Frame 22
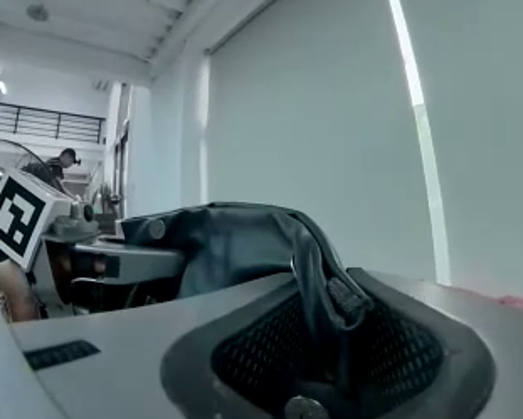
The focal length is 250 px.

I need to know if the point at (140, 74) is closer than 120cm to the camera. no
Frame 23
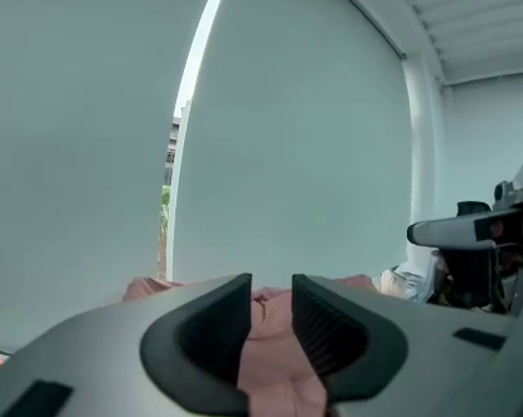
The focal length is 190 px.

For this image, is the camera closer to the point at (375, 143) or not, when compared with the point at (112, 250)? no
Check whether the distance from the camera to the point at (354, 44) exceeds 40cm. yes
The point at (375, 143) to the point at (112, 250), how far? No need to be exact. 132cm
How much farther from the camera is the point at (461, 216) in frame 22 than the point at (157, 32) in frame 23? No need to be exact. 32cm
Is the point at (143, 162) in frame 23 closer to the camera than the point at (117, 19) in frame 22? yes
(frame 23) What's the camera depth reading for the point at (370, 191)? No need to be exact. 100cm
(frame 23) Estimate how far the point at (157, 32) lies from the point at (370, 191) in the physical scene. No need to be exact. 121cm
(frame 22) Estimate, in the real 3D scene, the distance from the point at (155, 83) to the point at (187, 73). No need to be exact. 105cm
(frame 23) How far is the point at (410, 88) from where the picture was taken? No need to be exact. 127cm
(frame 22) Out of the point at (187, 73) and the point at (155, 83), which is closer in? the point at (187, 73)
